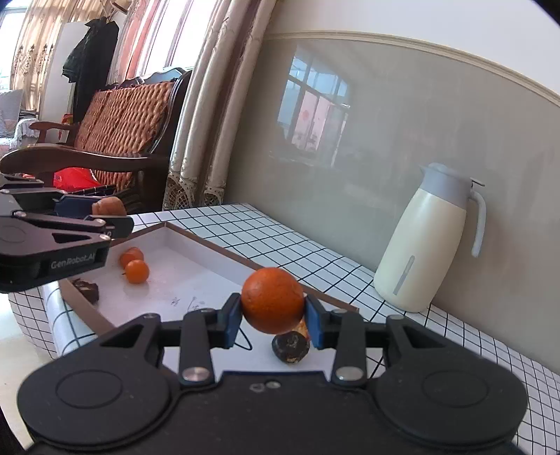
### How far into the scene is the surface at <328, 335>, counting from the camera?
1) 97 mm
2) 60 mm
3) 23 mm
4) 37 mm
1)

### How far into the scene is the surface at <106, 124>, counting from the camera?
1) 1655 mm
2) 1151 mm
2)

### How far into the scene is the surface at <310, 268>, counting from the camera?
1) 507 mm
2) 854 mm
1)

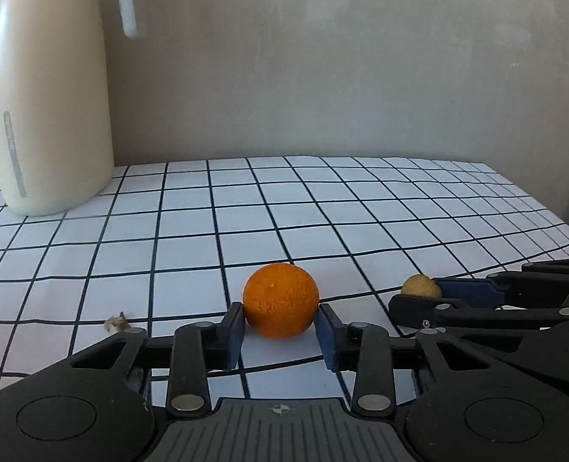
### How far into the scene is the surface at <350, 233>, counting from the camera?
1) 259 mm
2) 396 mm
1)

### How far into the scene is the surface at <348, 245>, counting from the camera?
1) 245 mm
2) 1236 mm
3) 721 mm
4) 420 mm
1)

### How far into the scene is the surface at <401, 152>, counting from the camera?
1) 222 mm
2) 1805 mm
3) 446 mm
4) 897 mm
3)

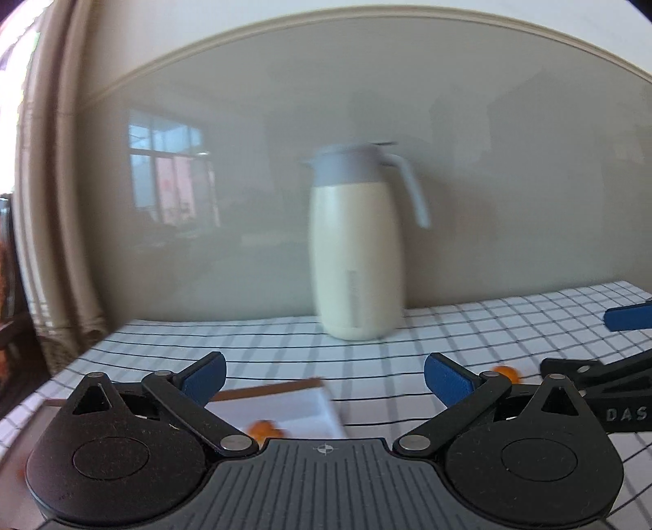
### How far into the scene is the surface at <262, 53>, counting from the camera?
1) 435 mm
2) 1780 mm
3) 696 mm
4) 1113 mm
1)

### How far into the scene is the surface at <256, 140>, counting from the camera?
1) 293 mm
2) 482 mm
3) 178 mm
2)

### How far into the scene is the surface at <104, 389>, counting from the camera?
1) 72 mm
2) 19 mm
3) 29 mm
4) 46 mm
1)

